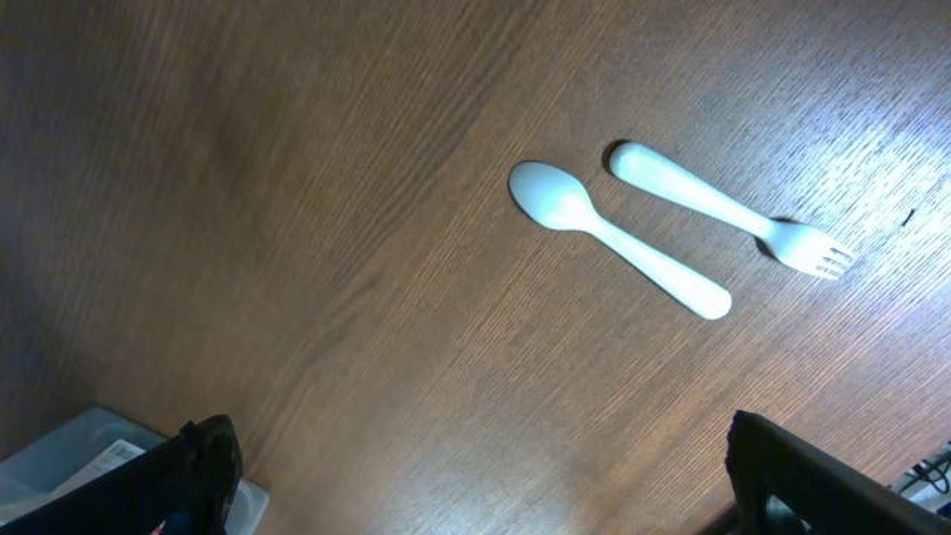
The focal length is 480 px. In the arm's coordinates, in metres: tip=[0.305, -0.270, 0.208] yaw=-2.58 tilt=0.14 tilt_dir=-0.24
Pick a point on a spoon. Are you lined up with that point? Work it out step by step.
Spoon: pixel (550, 193)
Where the gripper would land: (507, 210)
Gap right in the image ≈ 0.025 m
Gap up in the image ≈ 0.013 m
Image right, in the arm's axes = (cos(yaw), sin(yaw)) = (cos(-2.58), sin(-2.58)) = (-0.846, -0.533)
Image up, in the arm's axes = (-sin(yaw), cos(yaw)) = (0.533, -0.846)
Move = gap right · image right + gap up · image up = 0.025 · (-0.846, -0.533) + 0.013 · (0.533, -0.846) = (-0.014, -0.024) m
Goal = tip + move = (0.305, -0.270) + (-0.014, -0.024) = (0.291, -0.294) m
Length of the move = √((-0.014)² + (-0.024)²) = 0.028 m
Lined up (within 0.02 m)? 0.028 ≥ 0.02, so no
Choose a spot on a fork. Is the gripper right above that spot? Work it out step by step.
Fork: pixel (804, 247)
Where the gripper would land: (507, 210)
Gap right in the image ≈ 0.172 m
Gap up in the image ≈ -0.015 m
Image right, in the arm's axes = (cos(yaw), sin(yaw)) = (cos(-2.58), sin(-2.58)) = (-0.846, -0.533)
Image up, in the arm's axes = (-sin(yaw), cos(yaw)) = (0.533, -0.846)
Move = gap right · image right + gap up · image up = 0.172 · (-0.846, -0.533) + (-0.015) · (0.533, -0.846) = (-0.154, -0.079) m
Goal = tip + move = (0.305, -0.270) + (-0.154, -0.079) = (0.151, -0.349) m
Length of the move = √((-0.154)² + (-0.079)²) = 0.173 m
Lined up (within 0.02 m)? 0.173 ≥ 0.02, so no
